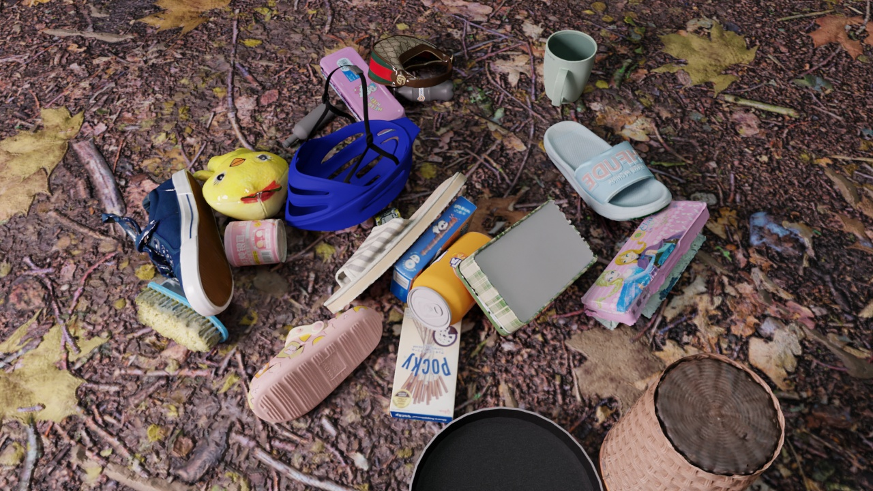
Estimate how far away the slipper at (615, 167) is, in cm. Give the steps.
Edge pixels: (563, 121), (642, 216)
Actual size across the line of sight ≈ 19.3 cm
Size in pixels = √((642 − 563)² + (216 − 121)²) = 124 px
Focal length ≈ 630 px
Depth = focal length × actual size ÷ size in pixels = 630 × 19.3 ÷ 124 = 98.1 cm
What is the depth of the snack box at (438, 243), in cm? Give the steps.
Edge pixels: (469, 201), (391, 292)
Actual size across the line of sight ≈ 17.1 cm
Size in pixels = √((469 − 391)² + (292 − 201)²) = 120 px
Depth = focal length × actual size ÷ size in pixels = 630 × 17.1 ÷ 120 = 89.8 cm
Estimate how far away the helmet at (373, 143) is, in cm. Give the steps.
Edge pixels: (363, 70), (296, 228)
Actual size across the line of sight ≈ 24.9 cm
Size in pixels = √((363 − 296)² + (228 − 70)²) = 172 px
Depth = focal length × actual size ÷ size in pixels = 630 × 24.9 ÷ 172 = 91.2 cm
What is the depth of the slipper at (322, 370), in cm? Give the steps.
Edge pixels: (257, 416), (367, 307)
Actual size across the line of sight ≈ 20.2 cm
Size in pixels = √((367 − 257)² + (416 − 307)²) = 155 px
Depth = focal length × actual size ÷ size in pixels = 630 × 20.2 ÷ 155 = 82.1 cm
